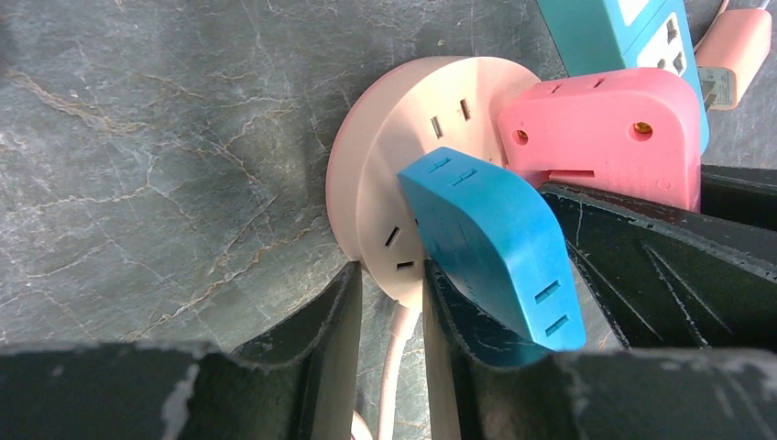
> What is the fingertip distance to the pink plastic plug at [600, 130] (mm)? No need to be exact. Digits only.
84
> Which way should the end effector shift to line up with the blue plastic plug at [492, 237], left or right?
right
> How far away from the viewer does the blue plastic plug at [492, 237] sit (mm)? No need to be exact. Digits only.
88
